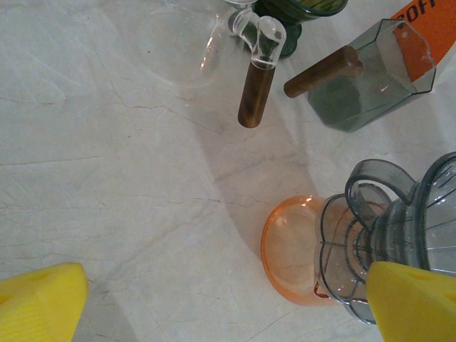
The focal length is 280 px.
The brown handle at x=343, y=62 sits 220 mm from the gripper's fingertips.
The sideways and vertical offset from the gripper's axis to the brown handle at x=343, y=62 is 102 mm to the right and 52 mm up.
